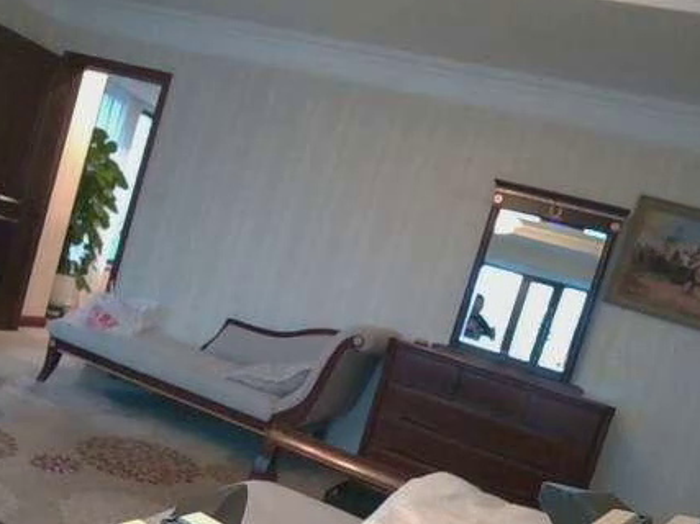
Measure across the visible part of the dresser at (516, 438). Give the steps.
Real size ≈ 148.8 cm
Edge pixels: (375, 399), (595, 460)
Size in the image = √((595 − 375)² + (460 − 399)²) = 228 px
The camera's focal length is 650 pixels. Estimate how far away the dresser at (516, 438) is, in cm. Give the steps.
Depth = focal length × real size / size in the image = 650 × 148.8 / 228 = 424.2 cm
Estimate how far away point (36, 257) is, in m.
6.054
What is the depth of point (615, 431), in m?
4.689
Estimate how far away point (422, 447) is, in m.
4.425
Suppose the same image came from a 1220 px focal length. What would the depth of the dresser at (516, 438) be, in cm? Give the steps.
Depth = focal length × real size / size in the image = 1220 × 148.8 / 228 = 796.2 cm
